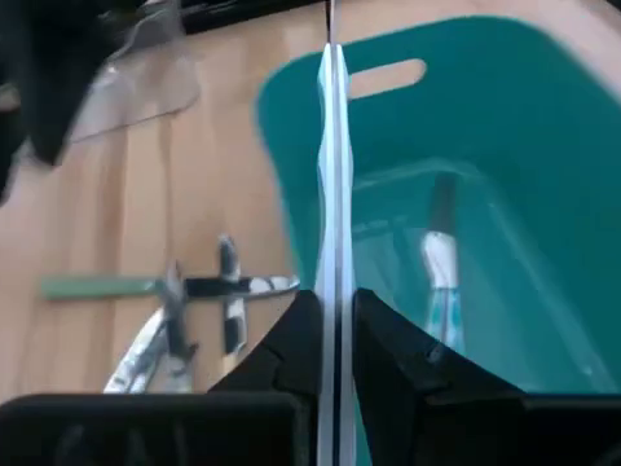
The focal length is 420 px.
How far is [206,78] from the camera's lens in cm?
47.1

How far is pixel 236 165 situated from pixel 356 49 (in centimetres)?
16.4

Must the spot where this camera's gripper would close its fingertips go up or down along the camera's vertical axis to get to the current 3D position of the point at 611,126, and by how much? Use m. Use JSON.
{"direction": "up", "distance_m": 0.075}

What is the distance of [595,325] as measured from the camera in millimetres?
257

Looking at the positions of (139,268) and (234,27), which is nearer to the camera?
(139,268)

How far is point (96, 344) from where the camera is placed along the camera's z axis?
0.303m

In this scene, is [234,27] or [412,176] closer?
[412,176]

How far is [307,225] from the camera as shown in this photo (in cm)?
31.8

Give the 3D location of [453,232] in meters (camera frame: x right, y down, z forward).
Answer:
(0.106, 0.000, 0.314)

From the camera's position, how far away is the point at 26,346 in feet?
1.015

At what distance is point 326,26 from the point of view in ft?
1.624

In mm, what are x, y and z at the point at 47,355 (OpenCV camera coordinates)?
(-198, 92, 303)

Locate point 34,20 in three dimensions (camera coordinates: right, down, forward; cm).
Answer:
(-12.1, -9.3, 17.6)

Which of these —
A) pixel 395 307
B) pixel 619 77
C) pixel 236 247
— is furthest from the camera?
pixel 619 77

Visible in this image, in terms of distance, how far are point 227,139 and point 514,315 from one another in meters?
0.293

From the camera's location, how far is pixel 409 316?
28.1cm

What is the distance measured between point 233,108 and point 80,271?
0.219m

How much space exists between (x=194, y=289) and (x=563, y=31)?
43.8 cm

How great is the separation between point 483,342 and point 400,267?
7.3cm

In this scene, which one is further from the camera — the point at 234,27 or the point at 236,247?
the point at 234,27

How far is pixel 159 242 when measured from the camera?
0.349 metres

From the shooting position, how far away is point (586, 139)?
0.794ft

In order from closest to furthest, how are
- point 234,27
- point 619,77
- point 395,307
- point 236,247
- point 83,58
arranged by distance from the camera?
point 83,58
point 395,307
point 236,247
point 619,77
point 234,27

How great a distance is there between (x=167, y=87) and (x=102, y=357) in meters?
0.286

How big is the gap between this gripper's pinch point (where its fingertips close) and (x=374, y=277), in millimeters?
197

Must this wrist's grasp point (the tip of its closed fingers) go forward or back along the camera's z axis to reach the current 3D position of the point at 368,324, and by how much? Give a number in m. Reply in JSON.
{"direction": "back", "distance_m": 0.026}

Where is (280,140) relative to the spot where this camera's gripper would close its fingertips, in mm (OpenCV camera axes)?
(-27, -82, 175)
